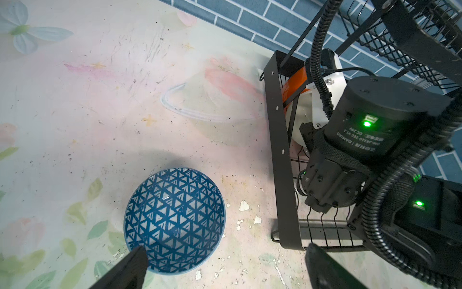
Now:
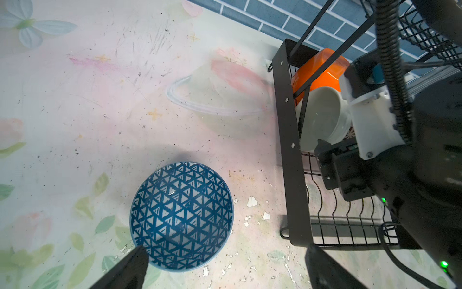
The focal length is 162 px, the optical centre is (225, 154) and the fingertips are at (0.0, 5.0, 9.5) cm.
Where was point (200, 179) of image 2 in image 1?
[193, 184]
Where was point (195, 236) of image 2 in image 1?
[187, 240]
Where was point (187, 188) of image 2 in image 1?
[180, 193]
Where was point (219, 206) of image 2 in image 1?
[211, 211]
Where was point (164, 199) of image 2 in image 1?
[157, 203]
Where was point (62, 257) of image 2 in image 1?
[53, 263]
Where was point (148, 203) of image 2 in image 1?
[142, 208]
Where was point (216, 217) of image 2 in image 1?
[209, 222]
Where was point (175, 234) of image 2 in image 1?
[168, 238]
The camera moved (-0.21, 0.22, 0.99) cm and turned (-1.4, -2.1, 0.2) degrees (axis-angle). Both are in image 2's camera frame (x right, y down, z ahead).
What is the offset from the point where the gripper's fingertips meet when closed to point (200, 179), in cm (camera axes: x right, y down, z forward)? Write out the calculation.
In image 1: (193, 184)
Lens distortion: small
Corrected for the turn = (193, 184) rotated by (1.4, 2.1, -0.2) degrees = (199, 180)
Disparity in x = 199 - 200 = -1 px, too small to triangulate
Depth ≈ 23.5 cm
Right of the camera ≈ -3.7 cm
Down from the camera ≈ 3.4 cm
From the fingertips = (right, down, depth) - fingertips = (-3.7, 3.4, 23.5) - (0.0, 5.0, 9.5) = (-3.7, -1.6, 14.0) cm
Between the fingers? no
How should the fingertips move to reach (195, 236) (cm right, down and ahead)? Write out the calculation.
In image 1: (187, 240)
Lens distortion: small
Corrected for the turn = (187, 240) rotated by (1.4, 2.1, -0.2) degrees = (194, 234)
Disparity in y = 234 - 236 = -2 px, too small to triangulate
Depth ≈ 21.8 cm
Right of the camera ≈ -4.1 cm
Down from the camera ≈ 10.3 cm
From the fingertips = (right, down, depth) - fingertips = (-4.1, 10.3, 21.8) - (0.0, 5.0, 9.5) = (-4.1, 5.3, 12.3) cm
Between the fingers? no
